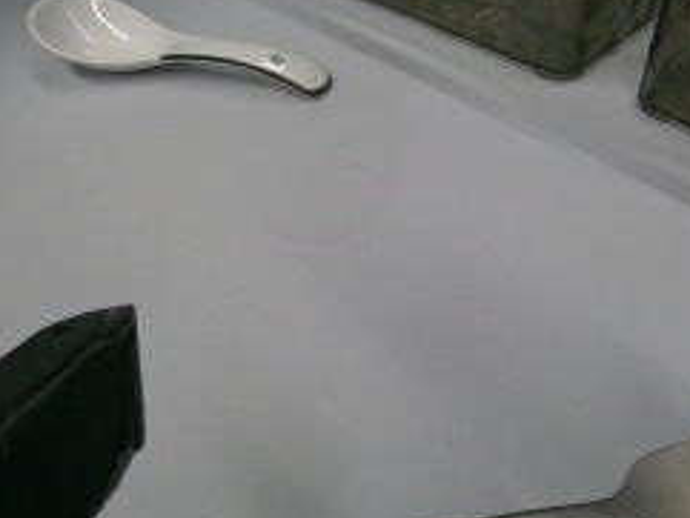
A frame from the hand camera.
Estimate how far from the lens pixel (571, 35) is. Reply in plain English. The camera is 21.7 cm from pixel (571, 35).
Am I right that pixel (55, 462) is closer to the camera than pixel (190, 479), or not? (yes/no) yes
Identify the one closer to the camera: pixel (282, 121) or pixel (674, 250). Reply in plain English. Pixel (674, 250), I think.
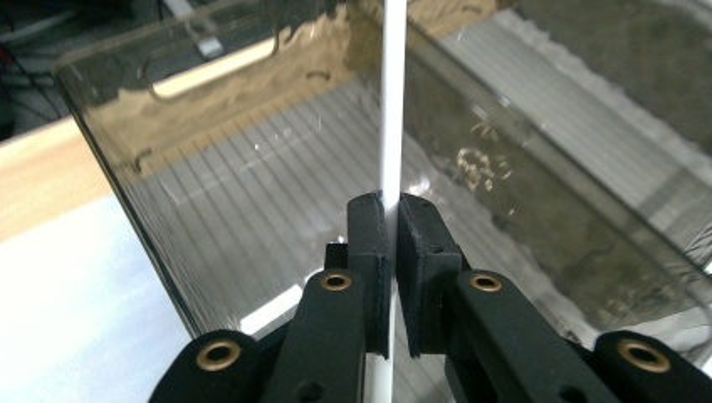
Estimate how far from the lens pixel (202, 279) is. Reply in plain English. The camera is 20.7 cm from pixel (202, 279).
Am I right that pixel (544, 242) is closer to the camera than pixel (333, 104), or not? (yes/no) yes
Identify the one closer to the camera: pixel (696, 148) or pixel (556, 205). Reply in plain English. Pixel (556, 205), I think.
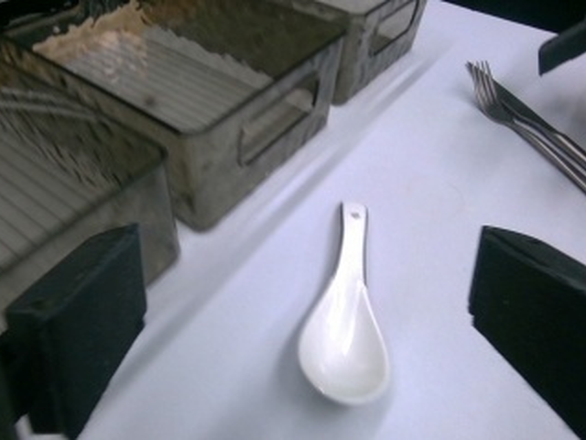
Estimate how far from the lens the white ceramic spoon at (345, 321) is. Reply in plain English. The camera is 21.3 cm from the white ceramic spoon at (345, 321).
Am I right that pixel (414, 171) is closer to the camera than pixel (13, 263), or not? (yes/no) no
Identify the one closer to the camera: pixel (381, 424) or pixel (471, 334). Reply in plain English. Pixel (381, 424), I think.
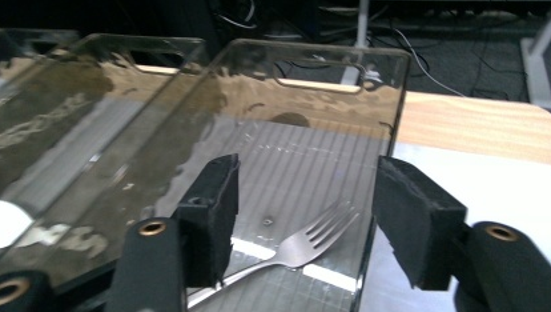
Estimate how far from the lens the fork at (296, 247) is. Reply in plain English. The camera is 20.9 cm from the fork at (296, 247).
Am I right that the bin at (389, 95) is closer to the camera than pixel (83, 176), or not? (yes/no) no
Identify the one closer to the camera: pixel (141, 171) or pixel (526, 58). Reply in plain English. Pixel (141, 171), I think.
